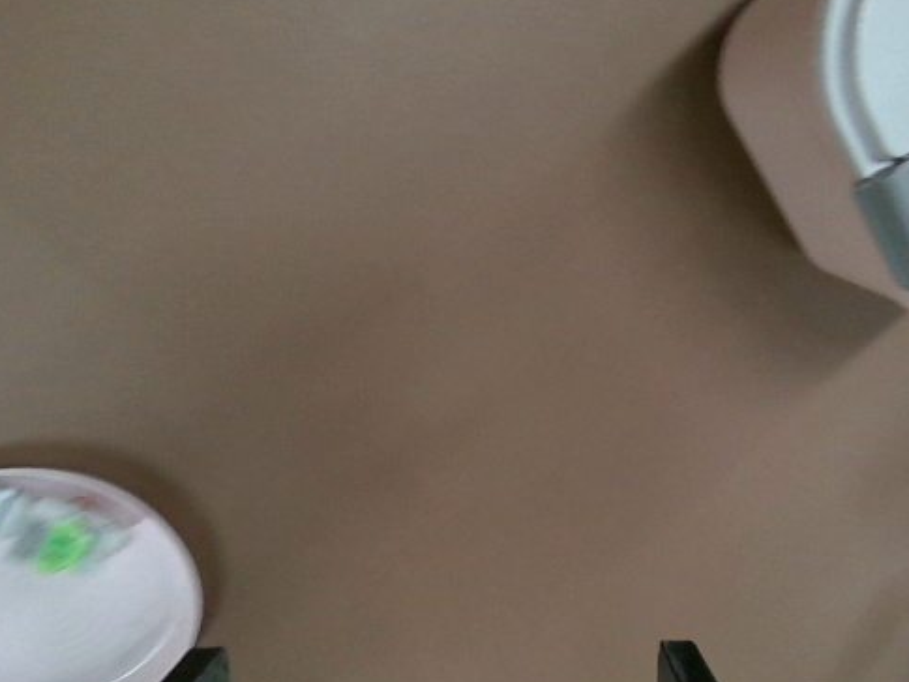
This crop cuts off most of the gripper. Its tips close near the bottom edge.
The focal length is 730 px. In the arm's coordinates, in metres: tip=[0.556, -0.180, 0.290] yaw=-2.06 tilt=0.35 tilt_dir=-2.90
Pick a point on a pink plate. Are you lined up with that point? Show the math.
Pink plate: at (30, 611)
Spot straight below the gripper: (357, 326)
Offset right in the image ≈ -0.212 m
Offset up in the image ≈ -0.159 m
Image right, in the arm's axes = (cos(yaw), sin(yaw)) = (cos(-2.06), sin(-2.06)) = (-0.470, -0.883)
Image up, in the arm's axes = (-sin(yaw), cos(yaw)) = (0.883, -0.470)
Move = offset right × image right + offset up × image up = -0.212 × (-0.470, -0.883) + (-0.159) × (0.883, -0.470) = (-0.041, 0.262) m
Target = tip + move = (0.556, -0.180) + (-0.041, 0.262) = (0.515, 0.082) m
Length of the move = √((-0.041)² + 0.262²) = 0.265 m
Lined up (within 0.02 m)? 0.265 ≥ 0.02, so no
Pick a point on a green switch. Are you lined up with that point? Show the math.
Green switch: at (40, 527)
Spot straight below the gripper: (357, 326)
Offset right in the image ≈ -0.182 m
Offset up in the image ≈ -0.089 m
Image right, in the arm's axes = (cos(yaw), sin(yaw)) = (cos(-2.06), sin(-2.06)) = (-0.470, -0.883)
Image up, in the arm's axes = (-sin(yaw), cos(yaw)) = (0.883, -0.470)
Move = offset right × image right + offset up × image up = -0.182 × (-0.470, -0.883) + (-0.089) × (0.883, -0.470) = (0.007, 0.203) m
Target = tip + move = (0.556, -0.180) + (0.007, 0.203) = (0.563, 0.023) m
Length of the move = √(0.007² + 0.203²) = 0.203 m
Lined up (within 0.02 m)? 0.203 ≥ 0.02, so no
